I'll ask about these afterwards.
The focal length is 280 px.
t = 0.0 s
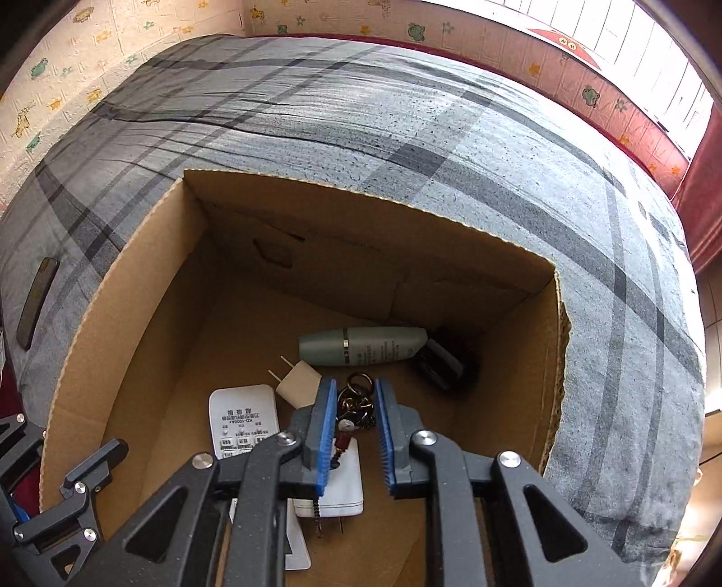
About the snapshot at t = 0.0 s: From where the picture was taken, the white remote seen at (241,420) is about 155 millimeters away.
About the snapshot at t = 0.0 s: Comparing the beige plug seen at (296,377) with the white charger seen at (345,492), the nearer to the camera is the white charger.
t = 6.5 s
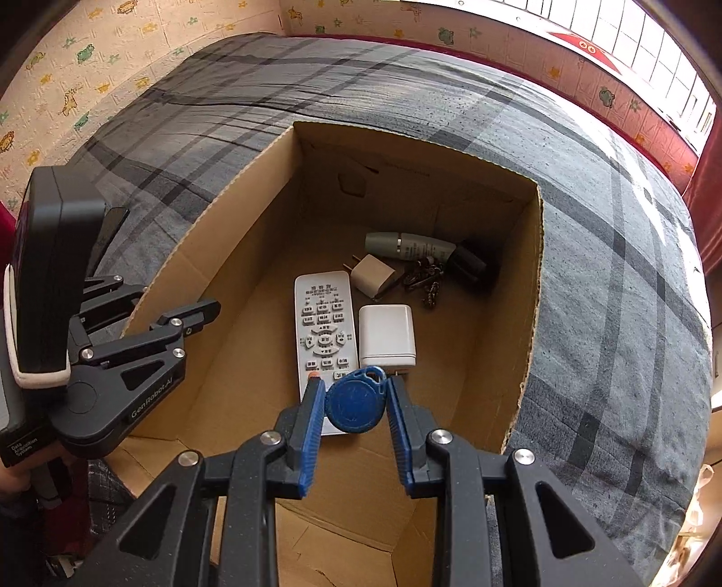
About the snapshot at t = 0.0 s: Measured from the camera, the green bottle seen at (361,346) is 179 millimeters away.
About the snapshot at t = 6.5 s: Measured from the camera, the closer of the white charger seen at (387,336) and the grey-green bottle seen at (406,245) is the white charger.
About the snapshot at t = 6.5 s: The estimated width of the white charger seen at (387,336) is 42 millimeters.
